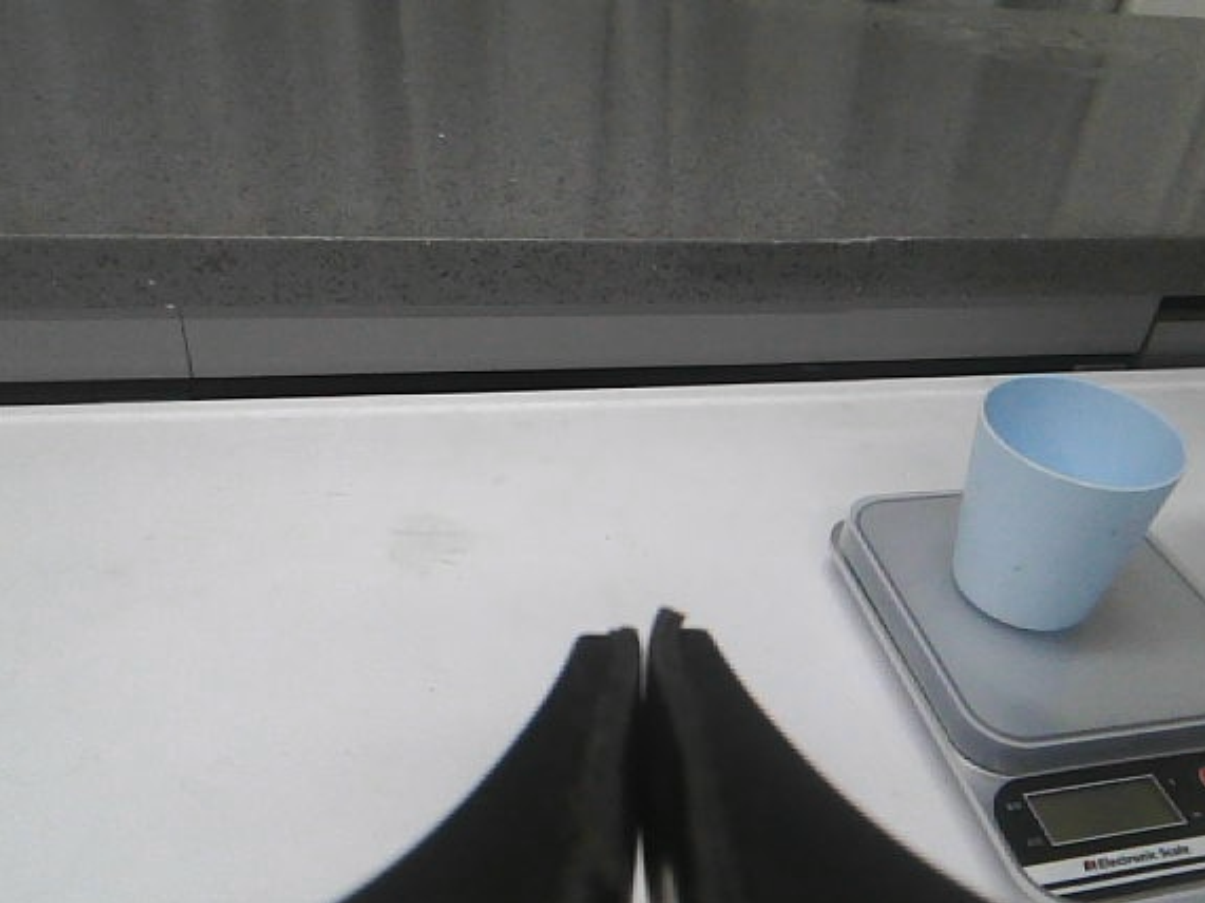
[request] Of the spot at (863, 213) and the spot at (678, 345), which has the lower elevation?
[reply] the spot at (678, 345)
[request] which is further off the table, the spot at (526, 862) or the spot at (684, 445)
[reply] the spot at (526, 862)
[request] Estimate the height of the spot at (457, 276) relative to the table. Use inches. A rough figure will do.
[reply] 3 in
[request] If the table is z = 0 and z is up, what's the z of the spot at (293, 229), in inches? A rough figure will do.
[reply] 4 in
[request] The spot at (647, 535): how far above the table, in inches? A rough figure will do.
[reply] 0 in
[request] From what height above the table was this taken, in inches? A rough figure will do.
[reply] 13 in
